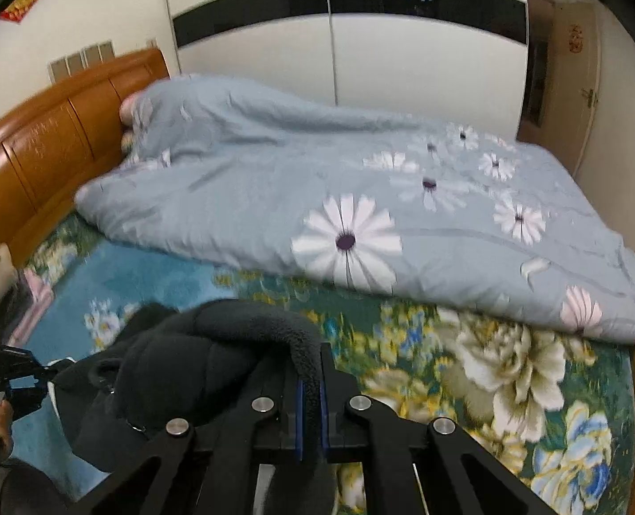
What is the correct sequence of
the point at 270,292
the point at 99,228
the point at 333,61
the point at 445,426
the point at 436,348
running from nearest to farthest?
the point at 445,426 < the point at 436,348 < the point at 270,292 < the point at 99,228 < the point at 333,61

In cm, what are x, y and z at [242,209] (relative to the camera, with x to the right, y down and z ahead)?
(-16.3, -10.6, 57.7)

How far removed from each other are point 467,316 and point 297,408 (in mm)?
399

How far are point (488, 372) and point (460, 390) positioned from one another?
56 mm

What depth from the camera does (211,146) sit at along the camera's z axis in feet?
2.803

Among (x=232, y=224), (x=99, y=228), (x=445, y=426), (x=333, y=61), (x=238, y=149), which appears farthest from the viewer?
(x=333, y=61)

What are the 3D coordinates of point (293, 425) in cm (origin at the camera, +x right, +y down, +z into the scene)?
(-0.6, 4.7, 6.7)

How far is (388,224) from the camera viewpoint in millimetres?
483

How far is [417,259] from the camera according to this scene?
41.5cm

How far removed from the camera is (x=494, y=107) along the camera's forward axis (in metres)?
1.062

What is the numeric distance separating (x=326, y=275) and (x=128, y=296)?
16.61 inches

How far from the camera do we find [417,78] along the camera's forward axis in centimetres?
112.2

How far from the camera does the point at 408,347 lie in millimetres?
358

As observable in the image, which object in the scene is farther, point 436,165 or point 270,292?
point 436,165

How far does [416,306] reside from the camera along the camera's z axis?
407 mm

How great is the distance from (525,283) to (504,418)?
21.1cm

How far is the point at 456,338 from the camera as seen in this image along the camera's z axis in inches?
14.08

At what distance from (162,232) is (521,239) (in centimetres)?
76.8

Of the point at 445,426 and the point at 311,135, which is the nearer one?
the point at 445,426

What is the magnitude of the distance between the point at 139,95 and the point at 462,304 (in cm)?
146.0

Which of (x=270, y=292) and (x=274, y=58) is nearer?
(x=270, y=292)

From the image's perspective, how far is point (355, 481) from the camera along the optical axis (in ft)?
0.761

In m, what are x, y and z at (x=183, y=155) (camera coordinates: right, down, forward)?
(-0.468, -0.371, 0.837)
